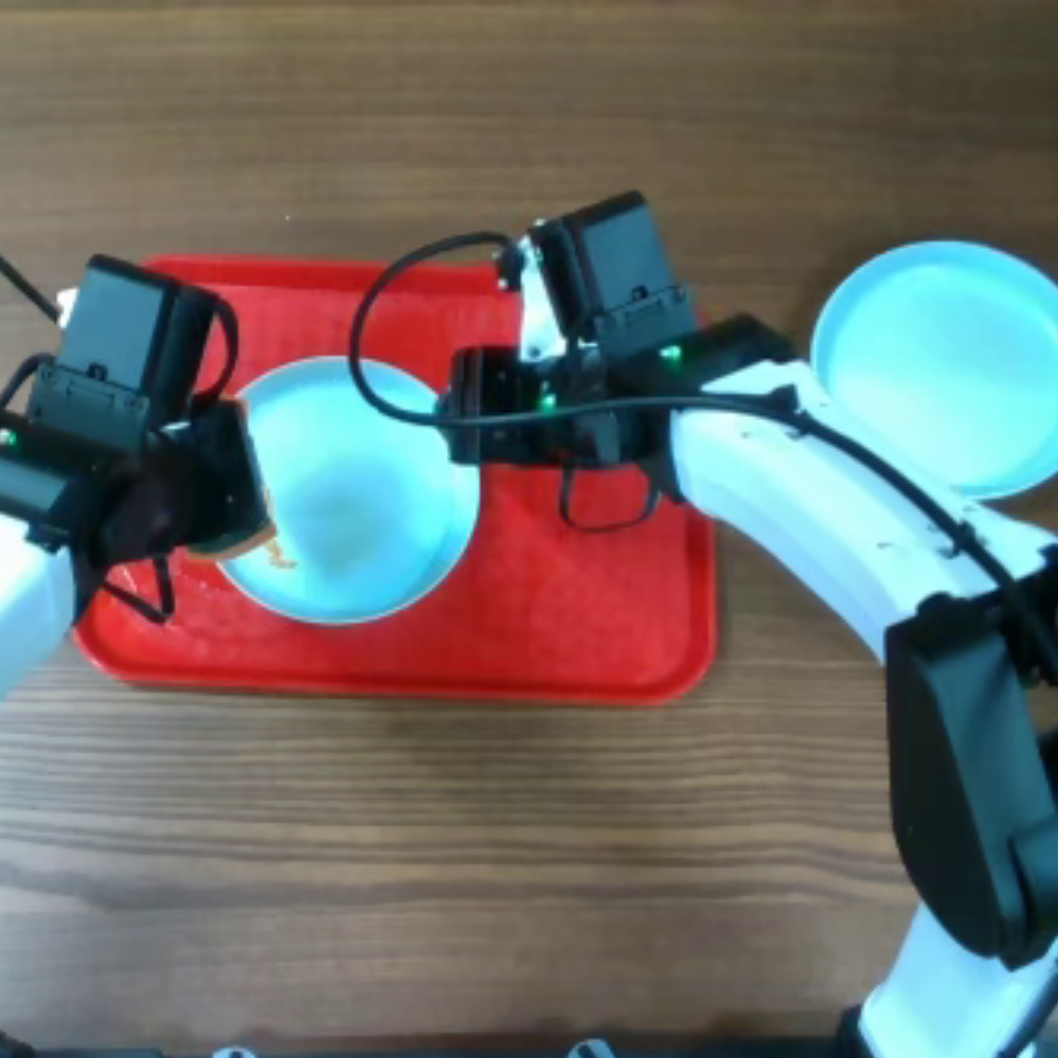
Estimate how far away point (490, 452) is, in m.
0.802
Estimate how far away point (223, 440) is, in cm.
71.5
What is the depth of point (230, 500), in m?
0.717
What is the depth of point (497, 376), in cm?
80.3
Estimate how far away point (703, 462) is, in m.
0.621
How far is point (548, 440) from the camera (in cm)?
79.5
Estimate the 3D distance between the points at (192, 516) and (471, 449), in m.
0.184
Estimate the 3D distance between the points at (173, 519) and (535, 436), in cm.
23.0
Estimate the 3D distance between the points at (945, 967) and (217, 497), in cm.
38.9
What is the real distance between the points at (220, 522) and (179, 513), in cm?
4.4
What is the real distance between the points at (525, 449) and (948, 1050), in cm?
37.0
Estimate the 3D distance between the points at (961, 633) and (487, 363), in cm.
38.2
